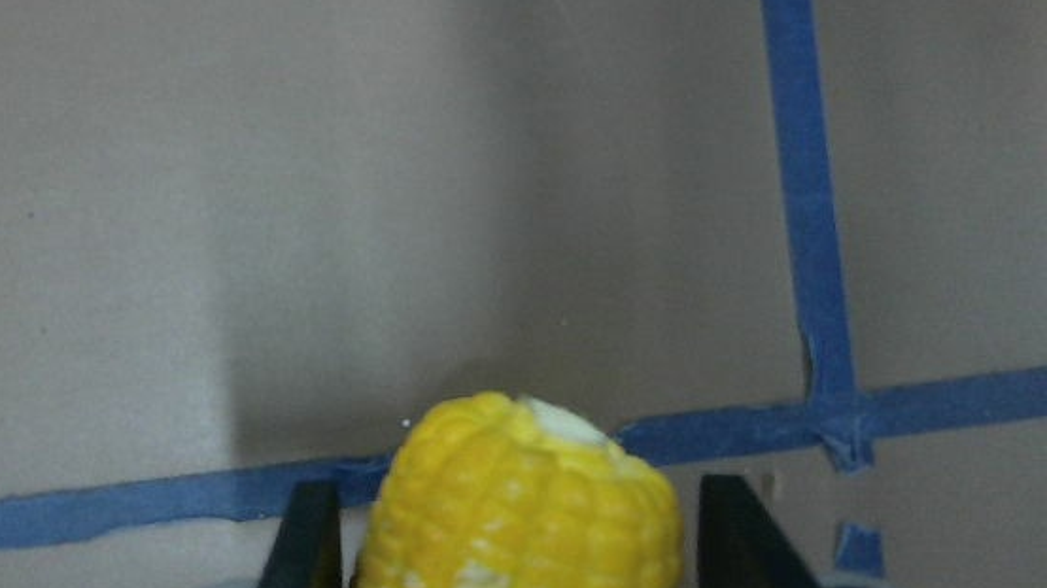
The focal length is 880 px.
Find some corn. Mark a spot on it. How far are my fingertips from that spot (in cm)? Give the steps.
Where the fingertips would meet: pixel (515, 522), depth ≈ 16.0 cm
Corn: pixel (524, 539), depth ≈ 13.6 cm
Forward = object depth - fingertip depth = 13.6 - 16.0 = -2.4 cm
Right of the fingertips ≈ 0.0 cm
Down from the fingertips ≈ -0.6 cm
Straight-line distance = sqrt(forward^2 + right^2 + down^2) = sqrt((-2.4)^2 + 0.0^2 + (-0.6)^2) = 2.5 cm
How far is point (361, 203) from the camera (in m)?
0.17
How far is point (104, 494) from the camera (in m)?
0.17
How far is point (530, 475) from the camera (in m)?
0.14
